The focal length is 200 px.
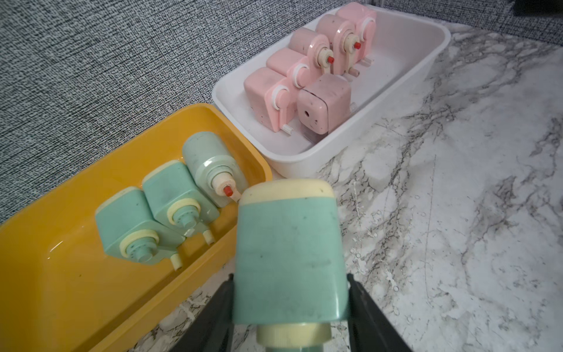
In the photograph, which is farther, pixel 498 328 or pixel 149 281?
pixel 149 281

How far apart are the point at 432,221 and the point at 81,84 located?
23.31 inches

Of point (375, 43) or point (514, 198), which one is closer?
point (514, 198)

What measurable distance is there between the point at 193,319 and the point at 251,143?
20.6cm

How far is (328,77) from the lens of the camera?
0.280 meters

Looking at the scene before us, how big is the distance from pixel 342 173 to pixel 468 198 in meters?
0.150

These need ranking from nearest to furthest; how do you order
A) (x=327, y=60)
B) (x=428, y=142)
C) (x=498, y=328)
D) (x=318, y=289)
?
(x=318, y=289) < (x=498, y=328) < (x=428, y=142) < (x=327, y=60)

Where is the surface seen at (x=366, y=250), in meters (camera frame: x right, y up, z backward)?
(0.092, -0.078, -0.229)

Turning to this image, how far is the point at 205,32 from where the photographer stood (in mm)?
412

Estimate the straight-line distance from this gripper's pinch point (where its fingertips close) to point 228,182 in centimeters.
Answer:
16.2

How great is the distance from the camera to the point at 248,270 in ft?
0.274

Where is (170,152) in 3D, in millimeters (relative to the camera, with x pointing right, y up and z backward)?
(-208, 44, -346)

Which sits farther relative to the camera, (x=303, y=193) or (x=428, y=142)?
(x=428, y=142)

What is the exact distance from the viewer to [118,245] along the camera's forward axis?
0.206 meters

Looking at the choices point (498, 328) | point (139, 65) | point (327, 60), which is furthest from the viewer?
point (139, 65)

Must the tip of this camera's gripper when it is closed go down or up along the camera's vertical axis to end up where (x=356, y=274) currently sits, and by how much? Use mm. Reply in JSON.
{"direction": "down", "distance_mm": 49}

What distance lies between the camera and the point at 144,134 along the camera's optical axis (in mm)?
311

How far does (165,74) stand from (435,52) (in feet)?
1.586

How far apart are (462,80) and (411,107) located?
0.106 m

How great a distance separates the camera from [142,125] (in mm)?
429

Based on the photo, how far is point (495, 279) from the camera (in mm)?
196

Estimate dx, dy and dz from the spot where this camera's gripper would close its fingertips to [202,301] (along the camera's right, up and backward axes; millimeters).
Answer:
(-102, -85, -138)

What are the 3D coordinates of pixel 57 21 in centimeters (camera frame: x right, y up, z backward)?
(-35.6, 22.8, -30.4)

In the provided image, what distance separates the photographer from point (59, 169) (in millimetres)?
385

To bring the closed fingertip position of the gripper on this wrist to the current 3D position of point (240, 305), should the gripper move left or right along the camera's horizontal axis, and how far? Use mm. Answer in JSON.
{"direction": "left", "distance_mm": 19}

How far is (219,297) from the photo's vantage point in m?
0.080

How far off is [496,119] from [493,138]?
3.7 cm
